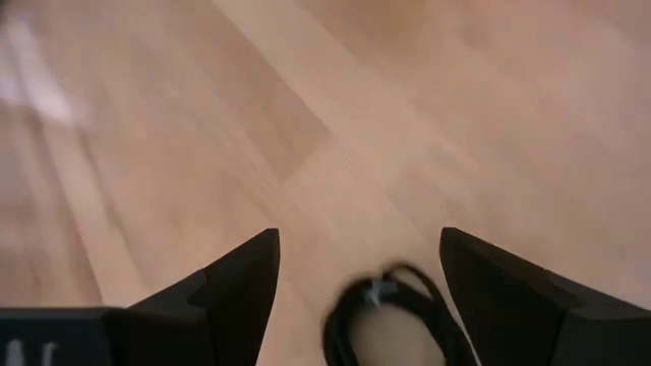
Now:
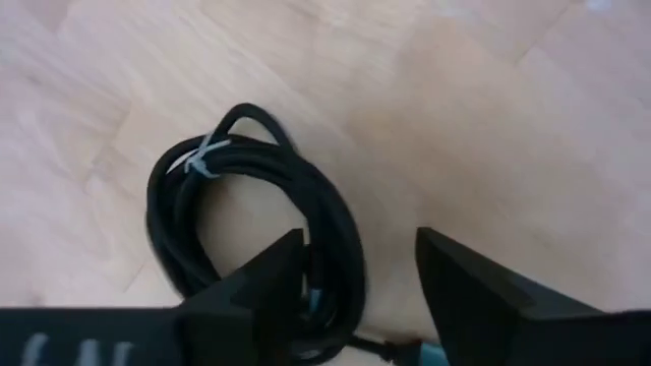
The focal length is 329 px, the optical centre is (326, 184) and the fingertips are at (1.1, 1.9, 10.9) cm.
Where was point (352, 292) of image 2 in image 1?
out of view
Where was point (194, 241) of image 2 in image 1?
[351, 346]
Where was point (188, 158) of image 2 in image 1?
[369, 294]
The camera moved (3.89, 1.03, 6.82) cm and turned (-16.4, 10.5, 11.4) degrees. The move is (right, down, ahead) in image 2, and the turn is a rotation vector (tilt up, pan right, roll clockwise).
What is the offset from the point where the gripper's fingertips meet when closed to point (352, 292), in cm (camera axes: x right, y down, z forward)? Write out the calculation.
In image 1: out of view, so can't triangulate
Depth by eye ≈ 10.1 cm
Right of the camera = (x - centre x) * depth / focal length = (352 - 326) * 10.1 / 329 = 0.8 cm
Down from the camera = (y - centre y) * depth / focal length = (292 - 184) * 10.1 / 329 = 3.3 cm
From the fingertips = (right, down, depth) - fingertips = (0.8, 3.3, 10.1) - (1.1, 1.9, 10.9) = (-0.3, 1.4, -0.8) cm
Is that point where the fingertips would close? maybe
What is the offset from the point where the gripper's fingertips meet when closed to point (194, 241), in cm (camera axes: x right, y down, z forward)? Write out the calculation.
In image 1: (351, 346)
Lens distortion: small
With the camera's turn undone = (351, 346) rotated by (16.4, -10.5, -11.4) degrees = (311, 239)
Disparity in x = 311 - 194 = 117 px
Pixels from centre = 311 - 326 = -15 px
Depth = (focal length * move right - pixels from centre * move ahead) / disparity = (329 * 3.89 - (-15) * 6.82) / 117 = (1279.81 - (-102.3)) / 117 = 1382.11 / 117 = 11.8 cm
Right of the camera = (x - centre x) * depth / focal length = (194 - 326) * 11.8 / 329 = -4.7 cm
Down from the camera = (y - centre y) * depth / focal length = (241 - 184) * 11.8 / 329 = 2.0 cm
From the fingertips = (right, down, depth) - fingertips = (-4.7, 2.0, 11.8) - (1.1, 1.9, 10.9) = (-5.8, 0.1, 0.9) cm
Is that point where the fingertips would close? no
